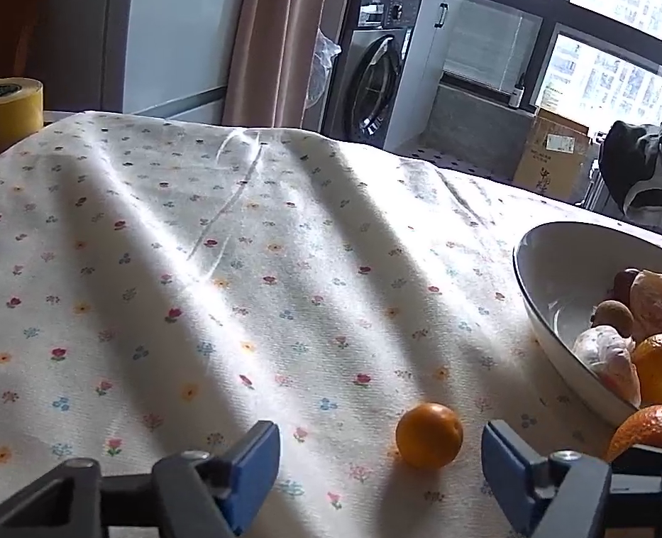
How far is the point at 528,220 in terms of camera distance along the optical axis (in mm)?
405

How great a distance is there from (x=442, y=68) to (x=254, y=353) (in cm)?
264.4

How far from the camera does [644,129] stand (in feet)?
3.625

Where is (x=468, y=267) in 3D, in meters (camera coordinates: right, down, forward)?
(0.084, -0.001, 0.317)

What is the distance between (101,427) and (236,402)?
0.053 metres

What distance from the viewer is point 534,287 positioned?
26.9 cm

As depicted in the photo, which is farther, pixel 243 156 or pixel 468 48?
pixel 468 48

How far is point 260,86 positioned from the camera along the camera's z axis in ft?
3.724

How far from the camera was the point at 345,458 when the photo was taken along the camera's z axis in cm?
18.7

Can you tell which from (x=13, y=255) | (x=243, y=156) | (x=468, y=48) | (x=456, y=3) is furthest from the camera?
(x=468, y=48)

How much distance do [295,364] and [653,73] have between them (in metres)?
2.757

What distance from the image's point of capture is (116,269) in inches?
9.55

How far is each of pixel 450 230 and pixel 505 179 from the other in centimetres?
241.0

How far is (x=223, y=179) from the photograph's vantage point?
36.3cm

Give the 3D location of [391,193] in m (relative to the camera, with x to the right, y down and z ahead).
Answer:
(0.044, -0.057, 0.391)

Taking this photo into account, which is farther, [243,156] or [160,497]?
[243,156]

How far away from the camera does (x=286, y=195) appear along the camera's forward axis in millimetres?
359

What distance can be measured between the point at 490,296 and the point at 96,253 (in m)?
0.220

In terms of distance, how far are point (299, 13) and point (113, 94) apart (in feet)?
1.680

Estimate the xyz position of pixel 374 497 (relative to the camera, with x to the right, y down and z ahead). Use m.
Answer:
(0.015, 0.081, 0.174)

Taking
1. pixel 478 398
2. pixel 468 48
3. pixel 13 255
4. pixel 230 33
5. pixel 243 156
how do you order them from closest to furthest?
pixel 478 398, pixel 13 255, pixel 243 156, pixel 230 33, pixel 468 48

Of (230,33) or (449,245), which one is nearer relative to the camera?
(449,245)

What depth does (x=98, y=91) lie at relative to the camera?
0.833 m
